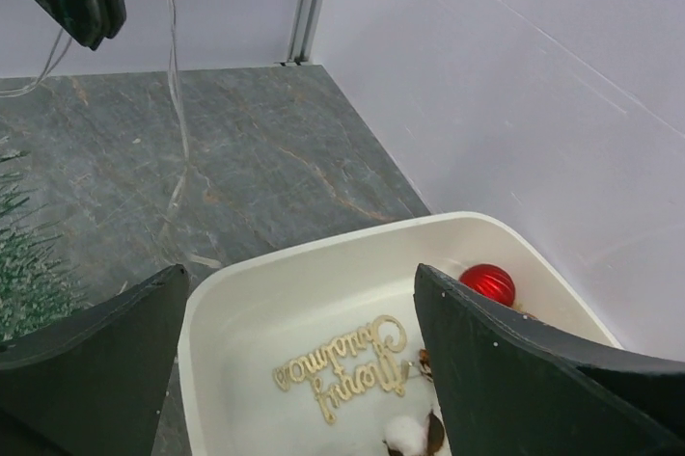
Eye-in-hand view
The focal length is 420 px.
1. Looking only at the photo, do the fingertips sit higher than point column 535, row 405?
Yes.
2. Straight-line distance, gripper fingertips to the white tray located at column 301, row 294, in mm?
Approx. 249 millimeters.
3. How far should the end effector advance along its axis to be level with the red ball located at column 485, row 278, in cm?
Approx. 14.1 centimeters.
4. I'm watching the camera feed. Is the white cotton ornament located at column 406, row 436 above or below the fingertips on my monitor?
Below.
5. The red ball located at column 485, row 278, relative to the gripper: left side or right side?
Right.
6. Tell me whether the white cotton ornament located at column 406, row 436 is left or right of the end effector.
Right.
